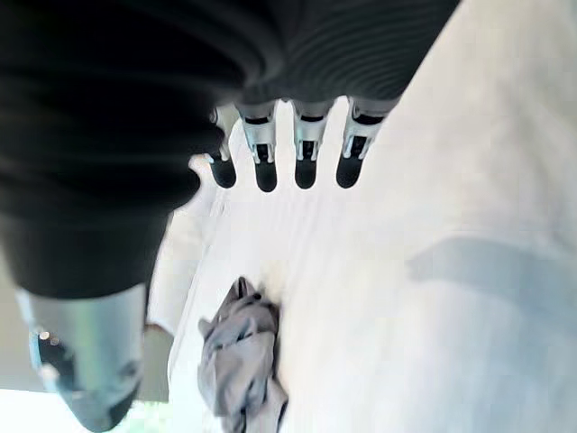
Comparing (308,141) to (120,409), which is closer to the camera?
(120,409)

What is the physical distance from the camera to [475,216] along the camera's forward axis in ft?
0.653

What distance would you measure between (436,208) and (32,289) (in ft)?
0.736

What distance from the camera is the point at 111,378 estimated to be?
0.260ft

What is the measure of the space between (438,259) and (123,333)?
0.657 ft

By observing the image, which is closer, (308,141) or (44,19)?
(44,19)

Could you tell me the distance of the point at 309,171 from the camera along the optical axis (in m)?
0.165

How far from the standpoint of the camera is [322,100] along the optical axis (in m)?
0.088

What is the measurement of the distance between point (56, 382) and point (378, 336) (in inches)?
7.95

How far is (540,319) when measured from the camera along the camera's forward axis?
0.186m

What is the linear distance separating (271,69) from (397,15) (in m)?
0.030

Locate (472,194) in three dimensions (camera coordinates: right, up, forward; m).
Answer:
(0.139, 0.025, 0.199)

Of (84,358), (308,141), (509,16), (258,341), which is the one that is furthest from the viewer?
(258,341)

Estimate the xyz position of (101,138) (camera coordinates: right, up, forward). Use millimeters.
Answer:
(-32, 17, 52)

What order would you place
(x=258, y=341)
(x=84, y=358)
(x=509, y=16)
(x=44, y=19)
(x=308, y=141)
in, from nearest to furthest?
(x=44, y=19), (x=84, y=358), (x=308, y=141), (x=509, y=16), (x=258, y=341)

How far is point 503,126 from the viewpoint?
0.196 meters

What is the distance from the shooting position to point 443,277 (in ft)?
0.657

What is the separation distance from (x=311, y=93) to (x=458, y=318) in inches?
7.73

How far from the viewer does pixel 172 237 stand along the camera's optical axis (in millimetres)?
1222

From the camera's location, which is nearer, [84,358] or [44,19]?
[44,19]

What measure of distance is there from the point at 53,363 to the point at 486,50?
11.36 inches

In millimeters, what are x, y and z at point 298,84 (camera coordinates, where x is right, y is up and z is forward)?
(7, 40, 77)

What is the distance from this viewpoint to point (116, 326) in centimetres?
7.4
